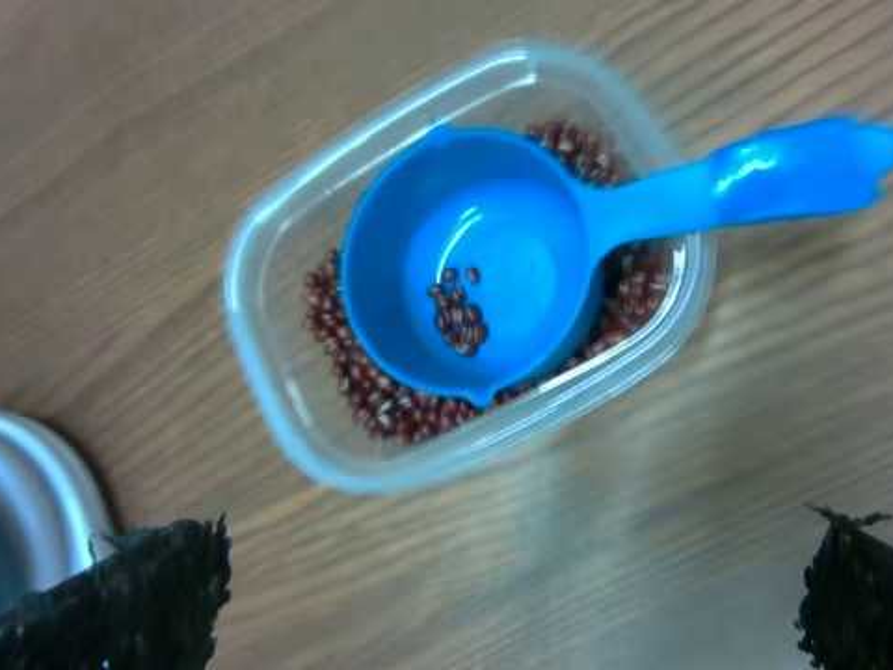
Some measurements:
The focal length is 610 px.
How much should the claw move across and up or down to aim at the small blue scoop in cm?
left: 2.0 cm, up: 1.9 cm

How far is it, along the gripper's heading, from the fingertips to the small blue scoop in cm?
~16.2 cm

